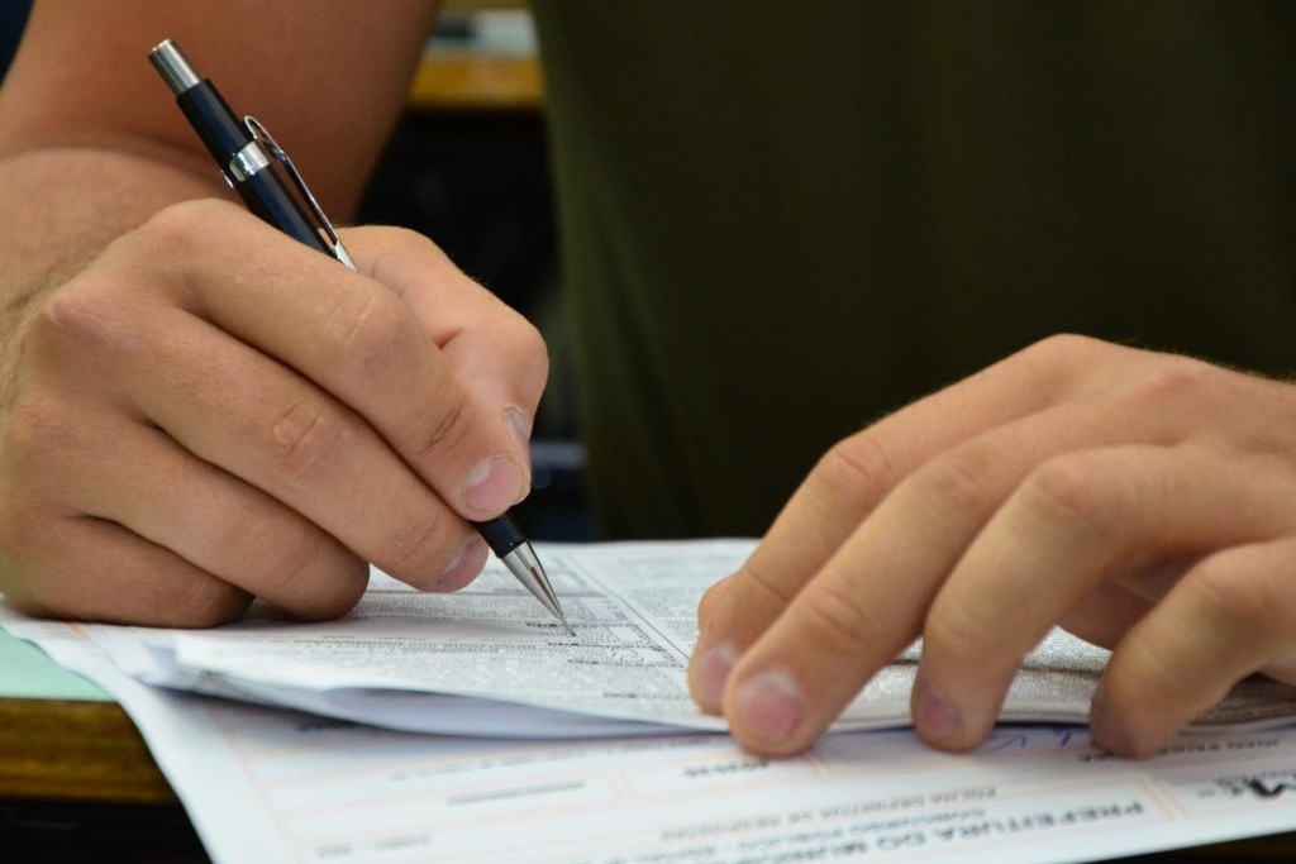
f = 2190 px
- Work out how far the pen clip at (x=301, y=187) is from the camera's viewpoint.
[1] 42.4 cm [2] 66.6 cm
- [1] 42.4 cm
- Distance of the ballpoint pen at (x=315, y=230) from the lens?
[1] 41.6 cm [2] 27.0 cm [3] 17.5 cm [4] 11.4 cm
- [1] 41.6 cm
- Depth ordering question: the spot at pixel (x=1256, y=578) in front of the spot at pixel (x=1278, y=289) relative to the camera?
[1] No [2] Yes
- [2] Yes
